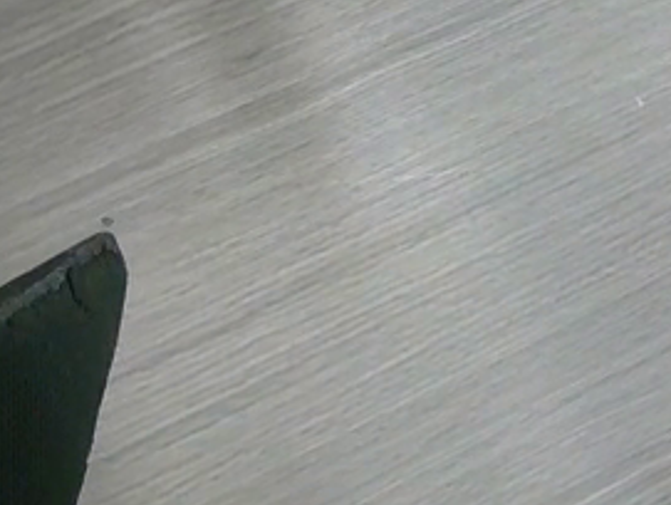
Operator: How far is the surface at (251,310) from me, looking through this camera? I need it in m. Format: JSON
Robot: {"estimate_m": 0.360}
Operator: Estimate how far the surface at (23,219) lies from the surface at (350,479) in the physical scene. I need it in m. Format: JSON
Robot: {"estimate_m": 0.153}
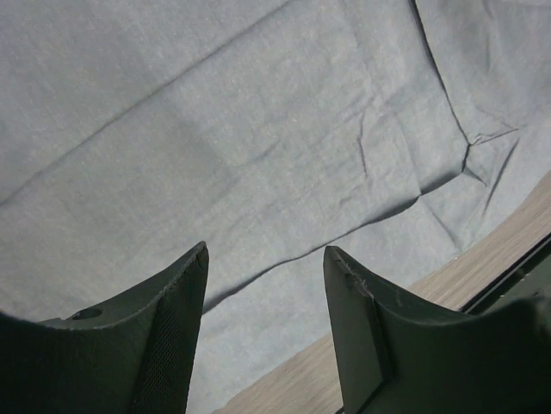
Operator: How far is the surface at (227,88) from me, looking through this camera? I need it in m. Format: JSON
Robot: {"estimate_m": 0.235}
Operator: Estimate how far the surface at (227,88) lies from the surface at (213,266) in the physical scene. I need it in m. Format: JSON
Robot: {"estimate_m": 0.132}
